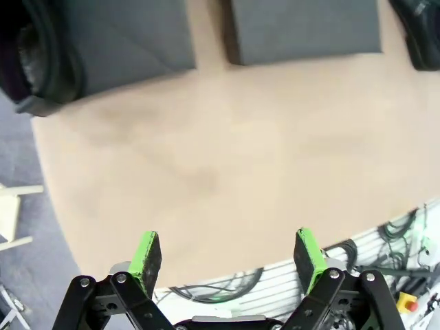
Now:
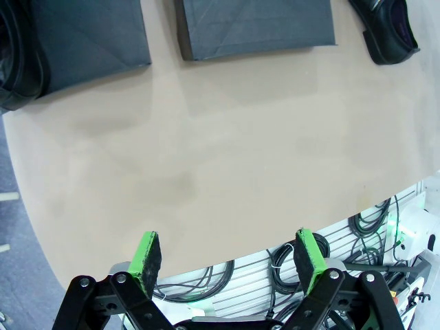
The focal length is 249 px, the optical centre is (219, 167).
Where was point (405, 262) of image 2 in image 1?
[428, 267]
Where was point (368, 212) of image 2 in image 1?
[397, 218]
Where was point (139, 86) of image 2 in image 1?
[180, 90]
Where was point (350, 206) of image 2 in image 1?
[383, 214]
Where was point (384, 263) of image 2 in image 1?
[408, 268]
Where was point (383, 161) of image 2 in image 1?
[417, 169]
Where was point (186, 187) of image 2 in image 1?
[227, 194]
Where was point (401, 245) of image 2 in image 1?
[425, 251]
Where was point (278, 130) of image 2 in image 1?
[321, 137]
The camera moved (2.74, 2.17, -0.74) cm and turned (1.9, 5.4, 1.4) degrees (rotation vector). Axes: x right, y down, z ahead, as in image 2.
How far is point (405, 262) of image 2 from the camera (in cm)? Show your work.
Match in image 1: (428, 267)
Lens distortion: too large to triangulate
Depth ≈ 73.3 cm
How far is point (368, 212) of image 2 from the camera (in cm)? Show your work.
Match in image 1: (397, 218)
Lens distortion: too large to triangulate
Depth ≈ 63.1 cm
